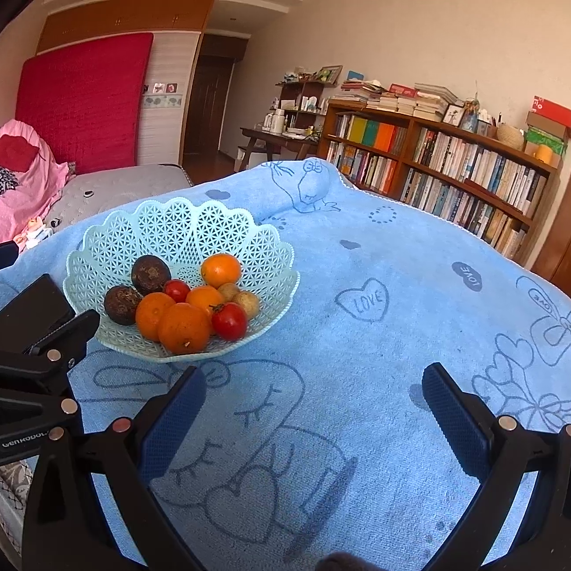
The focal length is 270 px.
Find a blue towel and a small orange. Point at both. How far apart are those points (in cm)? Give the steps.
Blue towel: pixel (315, 449), depth ≈ 16.2 cm
Small orange: pixel (220, 268), depth ≈ 24.9 cm
Offset across the image ≈ 15.8 cm
Depth offset = 24.9 - 16.2 = 8.7 cm
Straight-line distance = sqrt(offset across the image^2 + depth offset^2) = sqrt(15.8^2 + 8.7^2) = 18.0 cm
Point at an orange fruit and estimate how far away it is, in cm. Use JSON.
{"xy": [183, 328], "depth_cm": 17.0}
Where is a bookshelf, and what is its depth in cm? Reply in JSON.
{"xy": [530, 222], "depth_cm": 83.7}
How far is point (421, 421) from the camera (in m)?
0.193
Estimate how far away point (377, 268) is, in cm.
36.1
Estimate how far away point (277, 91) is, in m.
2.725
